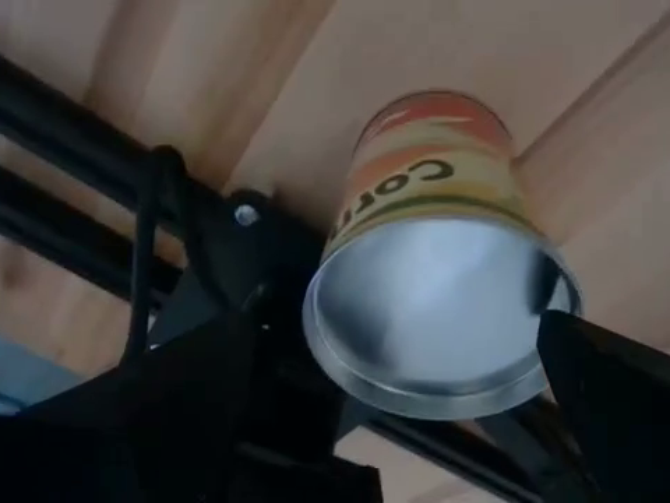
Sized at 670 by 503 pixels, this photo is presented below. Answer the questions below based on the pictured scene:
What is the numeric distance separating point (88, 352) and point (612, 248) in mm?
307

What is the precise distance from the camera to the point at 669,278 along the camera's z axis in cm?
20.6

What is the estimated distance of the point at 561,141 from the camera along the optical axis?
178 millimetres

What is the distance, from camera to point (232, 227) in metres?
0.196

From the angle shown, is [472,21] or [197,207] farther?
[197,207]

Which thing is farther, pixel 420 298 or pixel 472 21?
pixel 472 21

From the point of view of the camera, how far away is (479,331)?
112mm

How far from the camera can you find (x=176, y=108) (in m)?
0.194

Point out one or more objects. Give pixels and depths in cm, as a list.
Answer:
- corn can [434,266]: 10.6 cm

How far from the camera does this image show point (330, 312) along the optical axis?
0.115 meters

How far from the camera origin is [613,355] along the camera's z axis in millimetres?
78

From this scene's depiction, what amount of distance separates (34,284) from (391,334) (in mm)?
230

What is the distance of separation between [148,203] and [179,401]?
139 mm

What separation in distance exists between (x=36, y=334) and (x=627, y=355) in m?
0.321

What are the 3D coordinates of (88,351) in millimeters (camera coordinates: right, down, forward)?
(-155, 63, 293)

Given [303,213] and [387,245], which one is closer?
[387,245]

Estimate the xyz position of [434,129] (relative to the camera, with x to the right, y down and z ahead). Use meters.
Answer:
(0.030, -0.037, 0.134)

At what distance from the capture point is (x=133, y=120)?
0.200 metres
